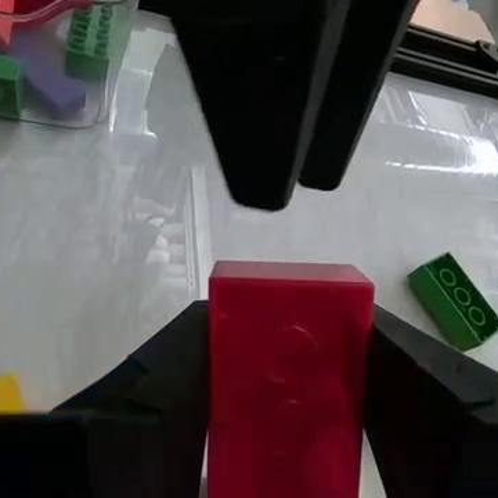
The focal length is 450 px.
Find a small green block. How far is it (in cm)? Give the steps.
Location: (468, 320)
Edge pixels: (424, 264), (483, 342)
Size in pixels = sqrt((483 - 424)^2 + (342 - 264)^2) = 98 px
Actual size: about 6.5 cm
Distance from the camera = focal length * actual size / size in pixels = 450 * 6.5 / 98 = 29.8 cm
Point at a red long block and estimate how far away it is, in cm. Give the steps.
Location: (289, 310)
Edge pixels: (211, 379), (365, 380)
Size in pixels = sqrt((365 - 211)^2 + (380 - 379)^2) = 154 px
Actual size: about 3.0 cm
Distance from the camera = focal length * actual size / size in pixels = 450 * 3.0 / 154 = 8.8 cm
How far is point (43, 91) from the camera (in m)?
0.292
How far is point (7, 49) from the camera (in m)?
0.291
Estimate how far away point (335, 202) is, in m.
0.354
